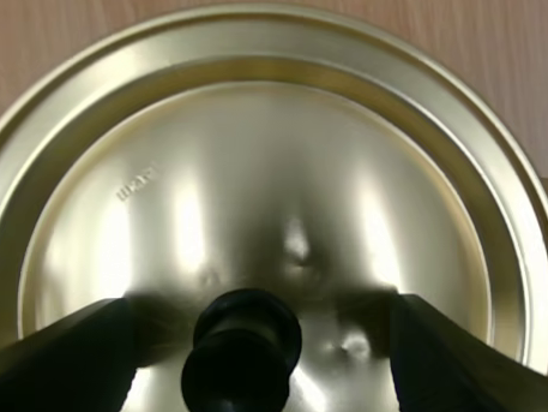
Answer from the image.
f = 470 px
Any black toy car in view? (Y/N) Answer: N
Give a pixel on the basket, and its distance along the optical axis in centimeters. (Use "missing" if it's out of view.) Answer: missing
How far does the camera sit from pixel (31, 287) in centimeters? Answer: 14 centimeters
